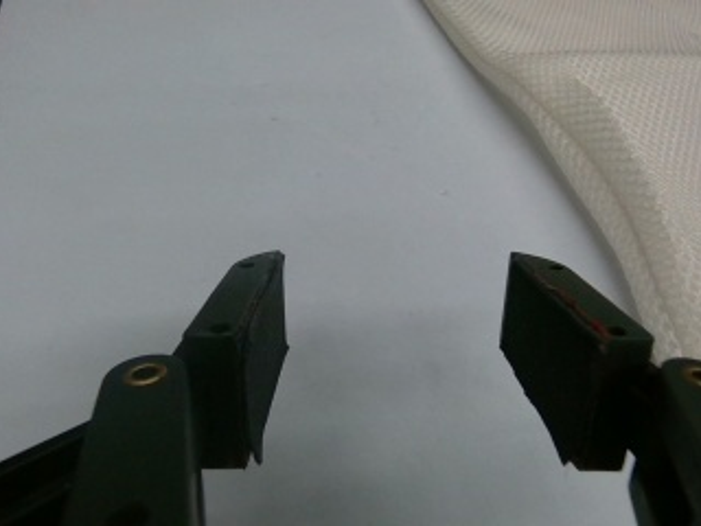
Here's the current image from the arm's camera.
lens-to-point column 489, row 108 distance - 24.3 cm.
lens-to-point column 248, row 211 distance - 17.8 cm.
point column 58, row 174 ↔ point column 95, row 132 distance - 2.6 cm.
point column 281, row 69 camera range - 23.7 cm.
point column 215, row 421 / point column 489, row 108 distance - 21.9 cm.
